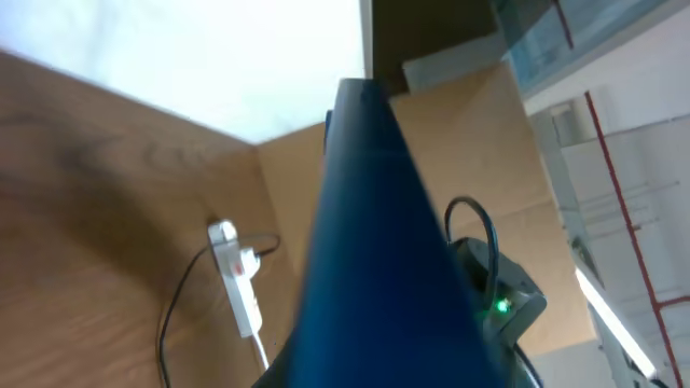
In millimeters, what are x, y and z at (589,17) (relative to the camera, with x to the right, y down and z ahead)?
(1819, -1331, 2605)

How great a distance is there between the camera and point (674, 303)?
2.717 meters

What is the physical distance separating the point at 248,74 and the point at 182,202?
235mm

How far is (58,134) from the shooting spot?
36.9cm

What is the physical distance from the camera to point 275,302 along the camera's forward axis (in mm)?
839

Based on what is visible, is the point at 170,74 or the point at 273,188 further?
the point at 273,188

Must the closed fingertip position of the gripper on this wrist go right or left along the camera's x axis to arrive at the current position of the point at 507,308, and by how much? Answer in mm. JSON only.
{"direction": "right", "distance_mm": 110}

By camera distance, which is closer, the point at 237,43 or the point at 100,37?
the point at 100,37

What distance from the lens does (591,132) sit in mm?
2813

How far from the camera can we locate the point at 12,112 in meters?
0.326

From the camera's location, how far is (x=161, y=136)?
22.47 inches

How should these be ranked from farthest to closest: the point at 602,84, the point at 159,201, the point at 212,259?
1. the point at 602,84
2. the point at 212,259
3. the point at 159,201

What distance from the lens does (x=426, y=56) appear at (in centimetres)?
108.7

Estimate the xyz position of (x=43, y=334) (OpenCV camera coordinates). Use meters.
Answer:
(-0.256, 0.118, 0.292)

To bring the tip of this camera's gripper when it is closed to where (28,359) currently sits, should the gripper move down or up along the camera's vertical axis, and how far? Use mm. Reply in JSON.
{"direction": "down", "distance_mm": 97}

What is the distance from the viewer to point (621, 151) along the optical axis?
2.770 meters

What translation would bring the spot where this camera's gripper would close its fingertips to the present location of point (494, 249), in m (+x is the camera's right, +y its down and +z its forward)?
(0.113, 0.008, 0.171)

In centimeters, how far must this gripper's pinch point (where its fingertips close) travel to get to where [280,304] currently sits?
82.5

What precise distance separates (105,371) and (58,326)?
6.6cm

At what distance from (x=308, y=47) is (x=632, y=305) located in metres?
3.410

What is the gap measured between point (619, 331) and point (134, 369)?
305.1cm

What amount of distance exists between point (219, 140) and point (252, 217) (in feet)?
0.662

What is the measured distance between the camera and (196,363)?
47.8 centimetres

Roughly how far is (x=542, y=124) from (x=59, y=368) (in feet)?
11.710

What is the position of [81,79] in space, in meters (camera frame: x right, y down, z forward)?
(-0.328, -0.142, 0.427)

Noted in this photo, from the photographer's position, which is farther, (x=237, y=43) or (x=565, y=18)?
(x=565, y=18)

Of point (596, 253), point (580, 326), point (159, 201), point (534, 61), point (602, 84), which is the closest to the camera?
point (159, 201)
